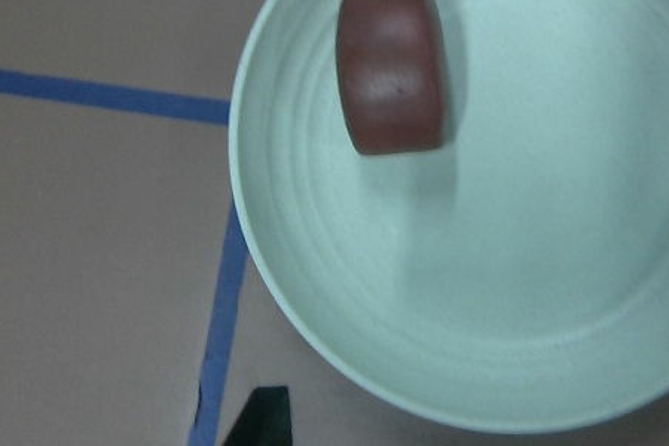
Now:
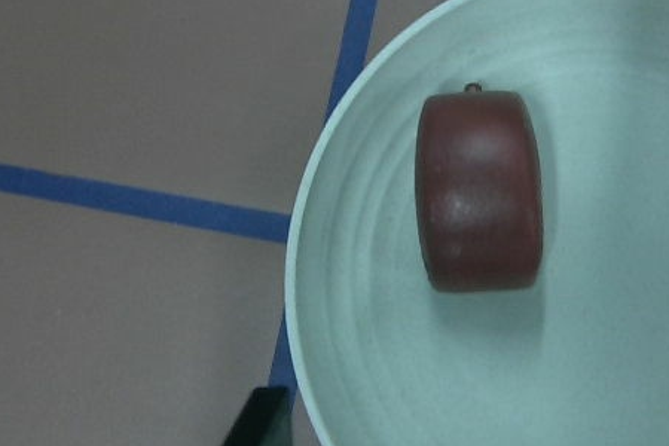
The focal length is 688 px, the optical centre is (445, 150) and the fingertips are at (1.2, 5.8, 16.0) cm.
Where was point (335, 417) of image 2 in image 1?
[278, 264]
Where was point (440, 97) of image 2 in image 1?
out of view
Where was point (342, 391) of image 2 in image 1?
[284, 245]
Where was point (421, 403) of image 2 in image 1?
[353, 254]
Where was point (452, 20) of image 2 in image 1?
out of view
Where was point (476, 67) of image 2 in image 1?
out of view
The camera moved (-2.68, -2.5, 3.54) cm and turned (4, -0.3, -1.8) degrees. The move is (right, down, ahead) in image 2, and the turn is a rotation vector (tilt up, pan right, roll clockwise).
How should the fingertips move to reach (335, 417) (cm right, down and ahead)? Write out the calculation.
In image 1: (278, 264)
Lens distortion: small
Corrected for the turn = (278, 264) rotated by (-4, 0.3, 1.8) degrees = (275, 308)
Shift in y = 308 - 417 = -109 px
Pixels from centre = 308 - 150 = 158 px
Depth = (focal length × move down - pixels from centre × move ahead) / shift = (688 × (-2.5) - 158 × 3.54) / (-109) = (-1720 - 559.32) / (-109) = -2279.32 / (-109) = 20.9 cm
Right of the camera = (x - centre x) × depth / focal length = (335 - 445) × 20.9 / 688 = -3.3 cm
Down from the camera = (y - centre y) × depth / focal length = (417 - 150) × 20.9 / 688 = 8.1 cm
From the fingertips = (right, down, depth) - fingertips = (-3.3, 8.1, 20.9) - (1.2, 5.8, 16.0) = (-4.5, 2.3, 4.9) cm
Between the fingers? no
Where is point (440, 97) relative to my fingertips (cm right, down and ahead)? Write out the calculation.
In image 1: out of view, so can't triangulate
Depth ≈ 21.3 cm
Right of the camera = (x - centre x) × depth / focal length = (440 - 445) × 21.3 / 688 = -0.2 cm
Down from the camera = (y - centre y) × depth / focal length = (97 - 150) × 21.3 / 688 = -1.6 cm
From the fingertips = (right, down, depth) - fingertips = (-0.2, -1.6, 21.3) - (1.2, 5.8, 16.0) = (-1.4, -7.4, 5.3) cm
Between the fingers? no
